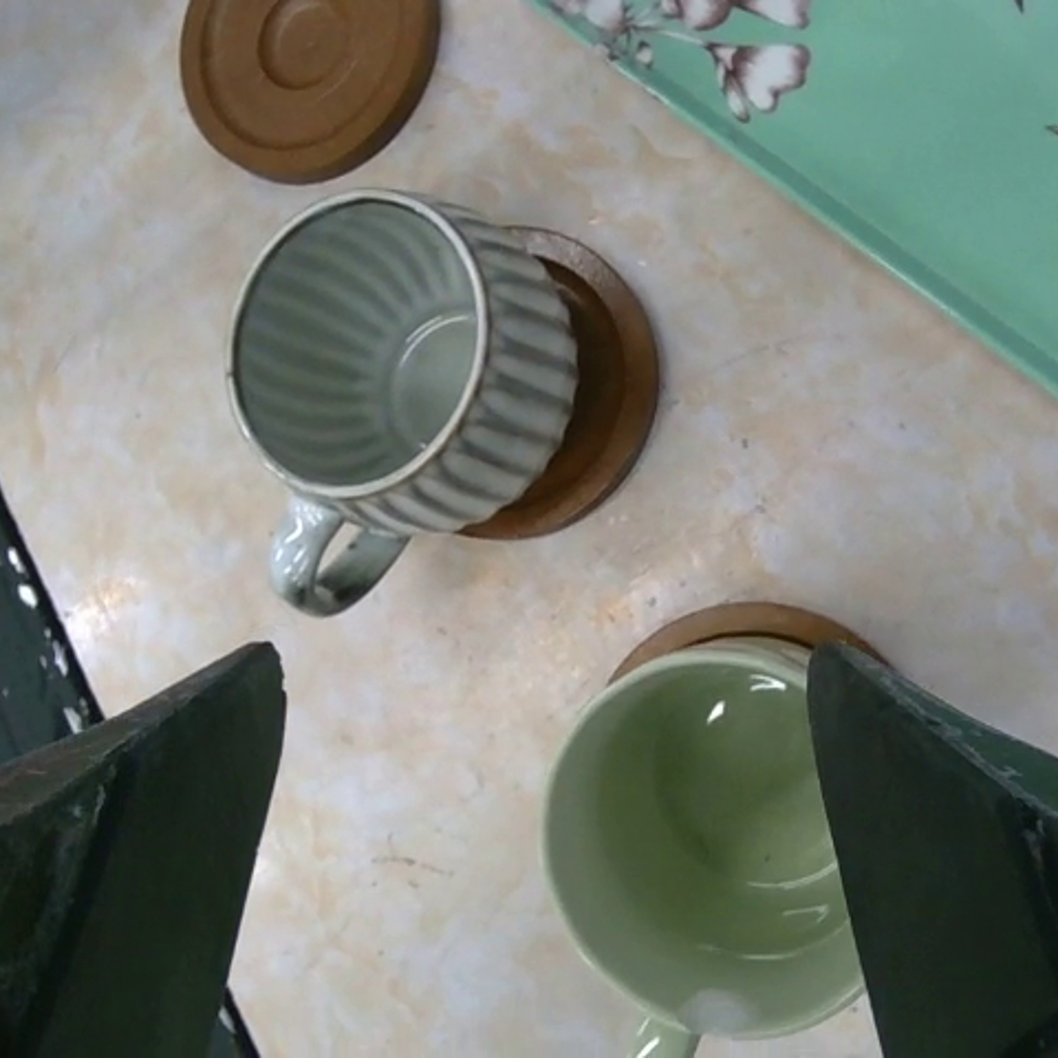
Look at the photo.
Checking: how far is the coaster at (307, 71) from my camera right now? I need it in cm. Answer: 36.6 centimetres
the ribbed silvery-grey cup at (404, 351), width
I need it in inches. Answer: 3.9 inches
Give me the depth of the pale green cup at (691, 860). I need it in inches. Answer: 11.6 inches
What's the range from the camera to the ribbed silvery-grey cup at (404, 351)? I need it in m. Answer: 0.336 metres
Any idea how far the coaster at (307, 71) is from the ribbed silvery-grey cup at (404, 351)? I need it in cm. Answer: 12.6 centimetres
